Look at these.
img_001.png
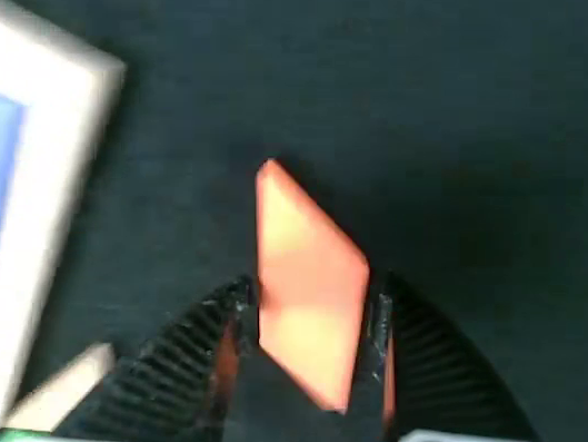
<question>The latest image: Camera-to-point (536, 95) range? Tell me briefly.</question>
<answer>It's roughly 0.113 meters from the lens.</answer>
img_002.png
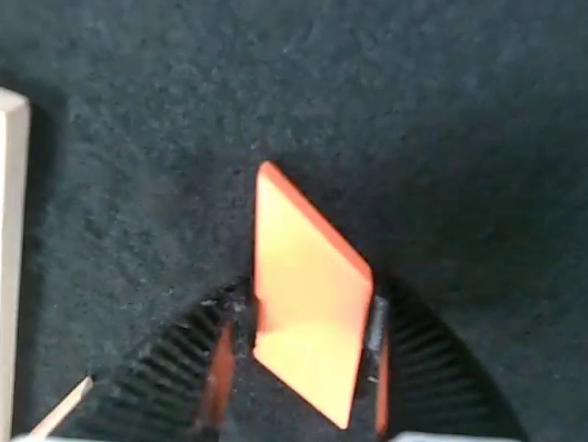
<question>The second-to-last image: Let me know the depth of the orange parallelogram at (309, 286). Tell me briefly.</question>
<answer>Estimated at 0.125 meters.</answer>
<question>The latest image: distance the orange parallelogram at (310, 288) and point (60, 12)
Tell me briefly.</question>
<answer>0.077 meters</answer>
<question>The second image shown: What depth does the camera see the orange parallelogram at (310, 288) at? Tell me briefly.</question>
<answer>Approximately 0.119 meters.</answer>
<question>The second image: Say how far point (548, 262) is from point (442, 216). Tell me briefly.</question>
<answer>0.030 meters</answer>
